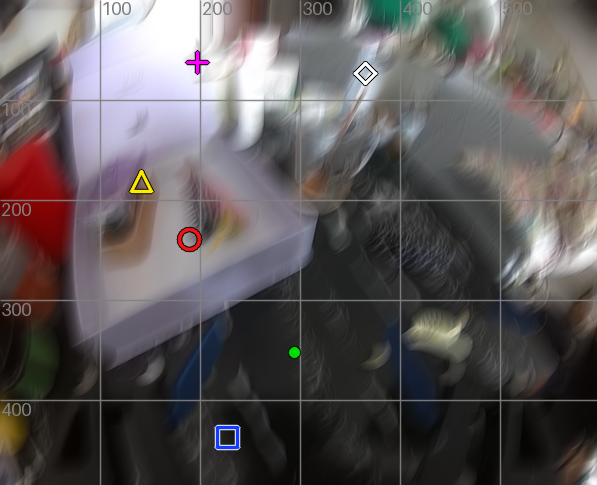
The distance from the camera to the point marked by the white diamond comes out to 50.5cm.
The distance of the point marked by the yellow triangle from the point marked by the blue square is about 28.3cm.
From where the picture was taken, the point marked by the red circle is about 25.2cm away.
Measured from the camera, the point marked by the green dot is 19.4cm away.
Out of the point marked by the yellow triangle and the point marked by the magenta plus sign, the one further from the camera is the point marked by the magenta plus sign.
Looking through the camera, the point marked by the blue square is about 14.2cm away.
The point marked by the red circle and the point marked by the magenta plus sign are 29.9cm apart.
